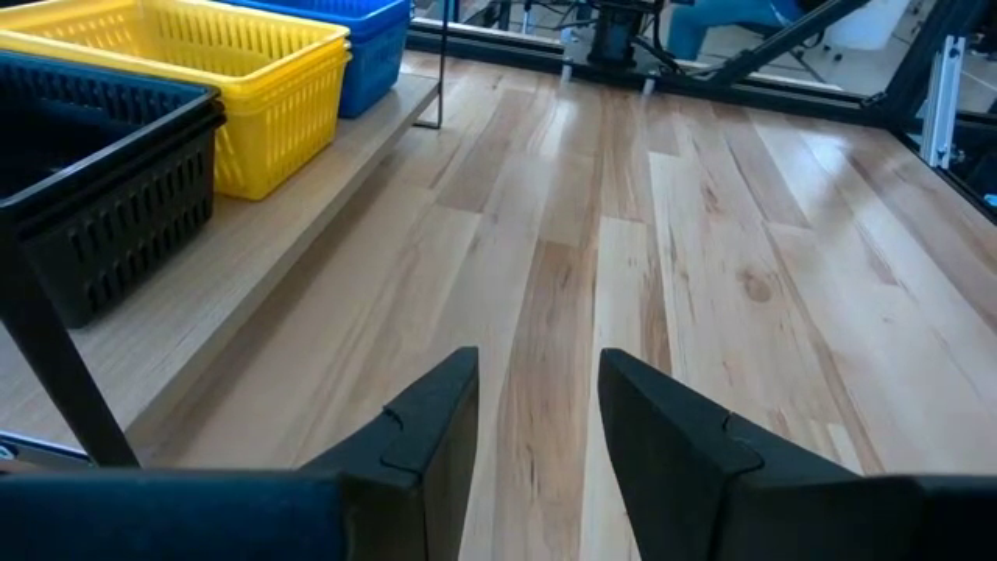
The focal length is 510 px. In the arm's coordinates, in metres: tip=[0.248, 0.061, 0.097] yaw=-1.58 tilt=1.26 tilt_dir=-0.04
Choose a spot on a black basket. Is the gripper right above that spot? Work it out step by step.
Black basket: pixel (70, 178)
Spot straight below the gripper: below the image
Offset right in the image: about -0.150 m
Offset up in the image: about 0.073 m
Image right, in the arm's axes = (cos(yaw), sin(yaw)) = (cos(-1.58), sin(-1.58)) = (-0.009, -1.000)
Image up, in the arm's axes = (-sin(yaw), cos(yaw)) = (1.000, -0.009)
Move = offset right * image right + offset up * image up = -0.150 * (-0.009, -1.000) + 0.073 * (1.000, -0.009) = (0.074, 0.149) m
Goal = tip + move = (0.248, 0.061) + (0.074, 0.149) = (0.322, 0.210) m
Length of the move = sqrt(0.074^2 + 0.149^2) = 0.166 m
Lined up (within 0.02 m)? 0.166 >= 0.02, so no
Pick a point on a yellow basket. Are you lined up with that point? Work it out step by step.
Yellow basket: pixel (285, 131)
Spot straight below the gripper: below the image
Offset right in the image: about -0.122 m
Offset up in the image: about 0.181 m
Image right, in the arm's axes = (cos(yaw), sin(yaw)) = (cos(-1.58), sin(-1.58)) = (-0.009, -1.000)
Image up, in the arm's axes = (-sin(yaw), cos(yaw)) = (1.000, -0.009)
Move = offset right * image right + offset up * image up = -0.122 * (-0.009, -1.000) + 0.181 * (1.000, -0.009) = (0.182, 0.120) m
Goal = tip + move = (0.248, 0.061) + (0.182, 0.120) = (0.430, 0.181) m
Length of the move = sqrt(0.182^2 + 0.120^2) = 0.218 m
Lined up (within 0.02 m)? 0.218 >= 0.02, so no
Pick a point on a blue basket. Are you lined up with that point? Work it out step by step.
Blue basket: pixel (382, 31)
Spot straight below the gripper: below the image
Offset right in the image: about -0.096 m
Offset up in the image: about 0.314 m
Image right, in the arm's axes = (cos(yaw), sin(yaw)) = (cos(-1.58), sin(-1.58)) = (-0.009, -1.000)
Image up, in the arm's axes = (-sin(yaw), cos(yaw)) = (1.000, -0.009)
Move = offset right * image right + offset up * image up = -0.096 * (-0.009, -1.000) + 0.314 * (1.000, -0.009) = (0.315, 0.093) m
Goal = tip + move = (0.248, 0.061) + (0.315, 0.093) = (0.563, 0.154) m
Length of the move = sqrt(0.315^2 + 0.093^2) = 0.328 m
Lined up (within 0.02 m)? 0.328 >= 0.02, so no
